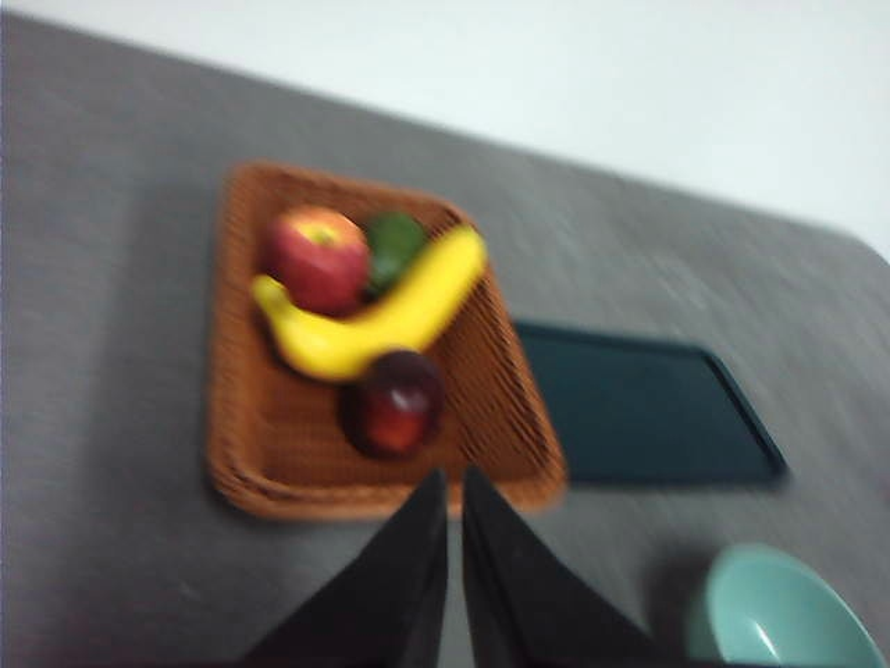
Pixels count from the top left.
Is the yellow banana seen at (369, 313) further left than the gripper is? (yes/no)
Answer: yes
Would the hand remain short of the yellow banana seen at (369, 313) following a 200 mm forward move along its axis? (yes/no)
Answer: yes
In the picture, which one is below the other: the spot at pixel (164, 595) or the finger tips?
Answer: the spot at pixel (164, 595)
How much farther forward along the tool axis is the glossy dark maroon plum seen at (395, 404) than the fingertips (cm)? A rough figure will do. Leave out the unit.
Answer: 21
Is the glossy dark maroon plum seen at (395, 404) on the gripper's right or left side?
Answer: left
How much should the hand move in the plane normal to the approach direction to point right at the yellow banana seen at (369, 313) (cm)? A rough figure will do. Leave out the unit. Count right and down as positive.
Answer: [-6, 6]
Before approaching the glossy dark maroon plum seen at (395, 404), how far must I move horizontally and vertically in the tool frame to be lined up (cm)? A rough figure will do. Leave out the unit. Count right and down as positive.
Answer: [-3, 9]
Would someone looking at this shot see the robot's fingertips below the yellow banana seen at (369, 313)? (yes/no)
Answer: yes
